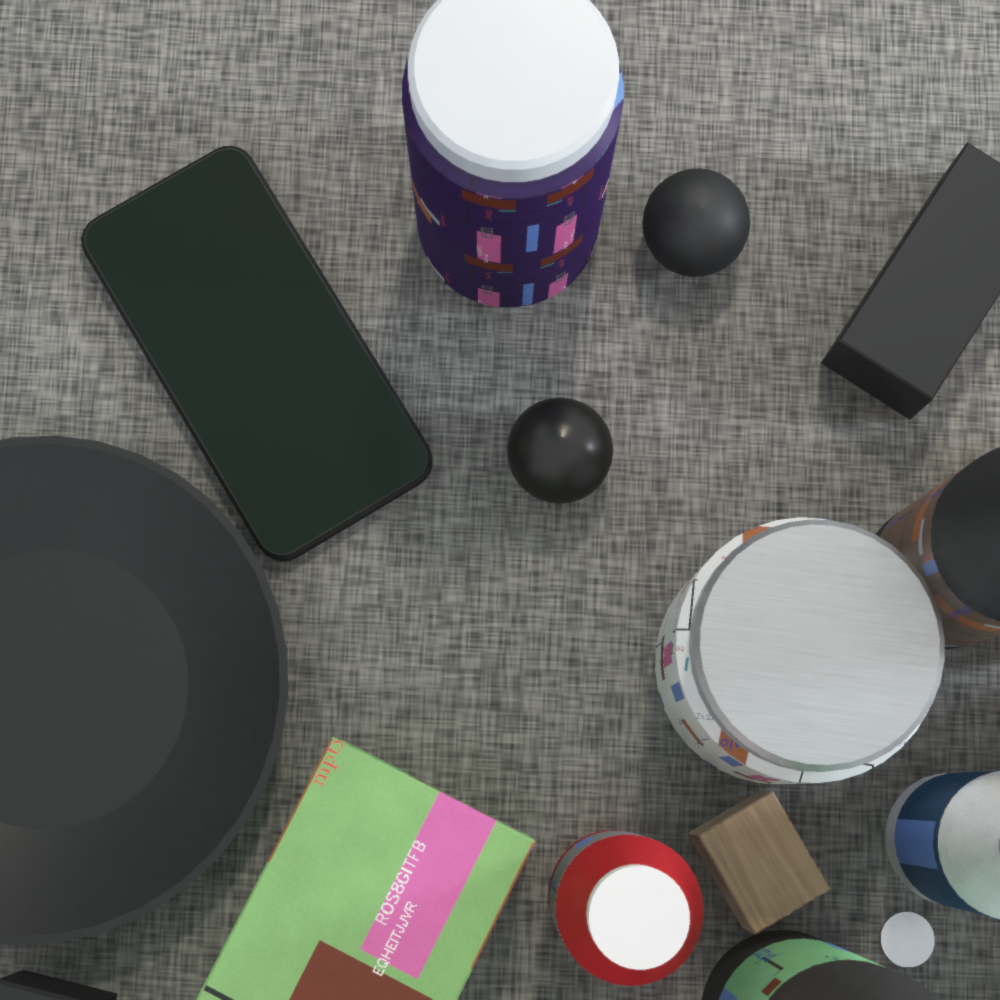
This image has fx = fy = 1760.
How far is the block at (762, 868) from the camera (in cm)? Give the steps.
Actual size ~ 4.0 cm
Edge pixels: (728, 810), (789, 913)
Size in pixels = sqrt((789 - 728)**2 + (913 - 810)**2) = 120 px
Depth = focal length * actual size / size in pixels = 1760 * 4.0 / 120 = 58.7 cm
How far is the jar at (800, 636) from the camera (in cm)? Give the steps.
Actual size ~ 8.5 cm
Edge pixels: (800, 517), (800, 783)
Size in pixels = 783 - 517 = 266 px
Depth = focal length * actual size / size in pixels = 1760 * 8.5 / 266 = 56.2 cm
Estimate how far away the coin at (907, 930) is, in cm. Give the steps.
Actual size ~ 2.0 cm
Edge pixels: (907, 911), (907, 967)
Size in pixels = 967 - 911 = 56 px
Depth = focal length * actual size / size in pixels = 1760 * 2.0 / 56 = 62.9 cm
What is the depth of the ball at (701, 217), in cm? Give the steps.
Actual size ~ 3.9 cm
Edge pixels: (658, 261), (734, 184)
Size in pixels = sqrt((734 - 658)**2 + (261 - 184)**2) = 108 px
Depth = focal length * actual size / size in pixels = 1760 * 3.9 / 108 = 63.6 cm
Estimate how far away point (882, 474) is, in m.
0.659
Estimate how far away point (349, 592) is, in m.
0.650
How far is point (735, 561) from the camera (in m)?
0.554
